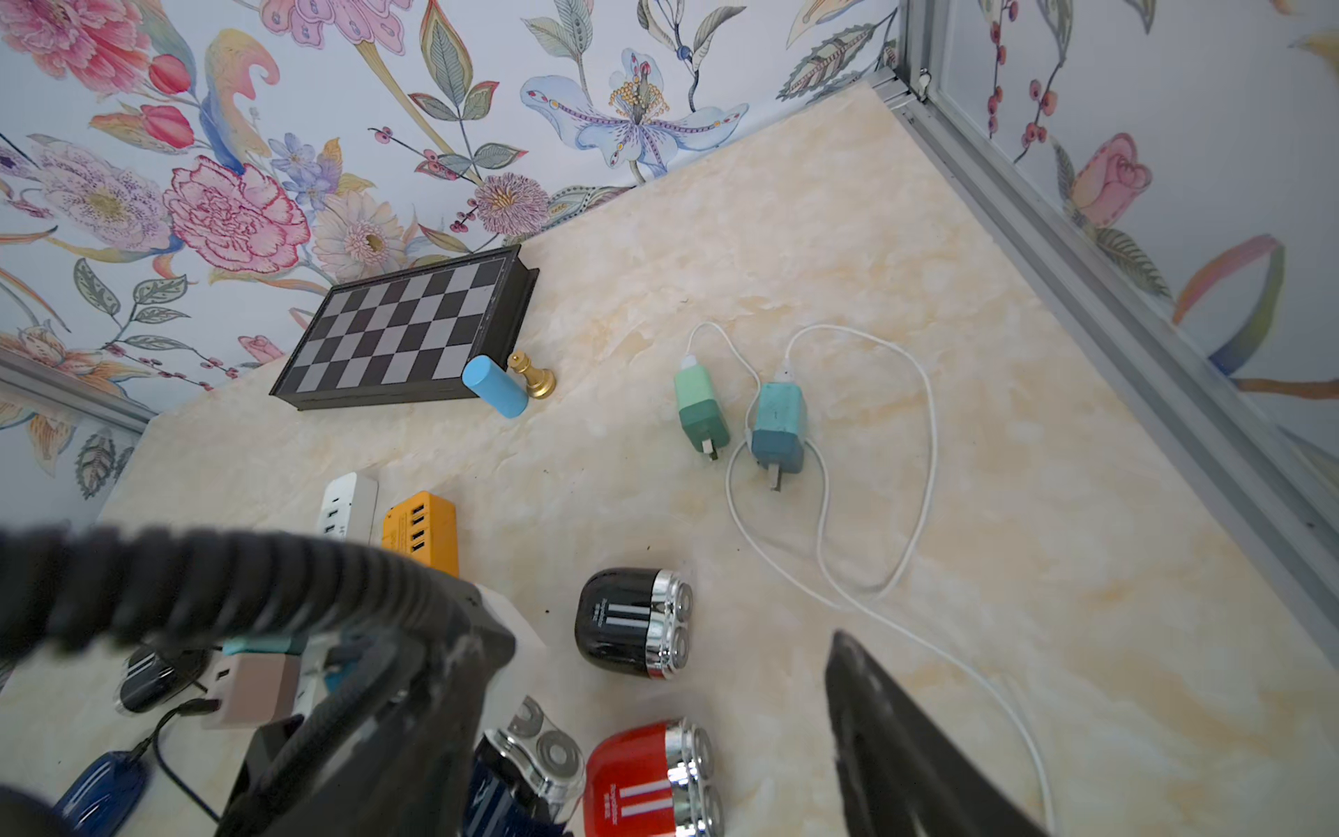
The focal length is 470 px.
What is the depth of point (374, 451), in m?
0.501
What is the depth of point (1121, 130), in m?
0.319
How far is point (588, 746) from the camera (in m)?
0.285
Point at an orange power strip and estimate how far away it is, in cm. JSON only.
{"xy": [415, 530], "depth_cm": 38.2}
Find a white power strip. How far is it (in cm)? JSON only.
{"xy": [351, 492], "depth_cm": 44.3}
